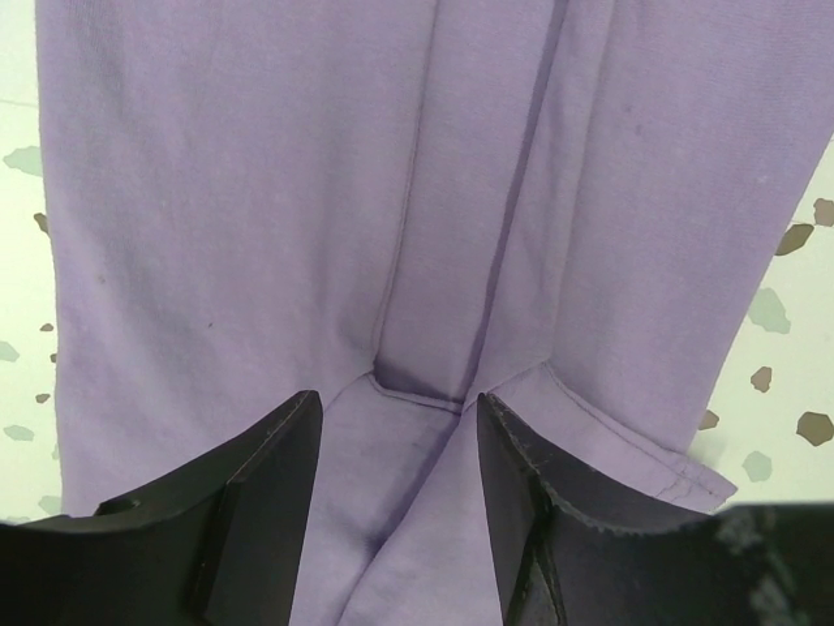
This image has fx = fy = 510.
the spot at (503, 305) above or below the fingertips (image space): above
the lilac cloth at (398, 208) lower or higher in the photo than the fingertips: higher
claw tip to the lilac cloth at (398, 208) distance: 6.3 cm
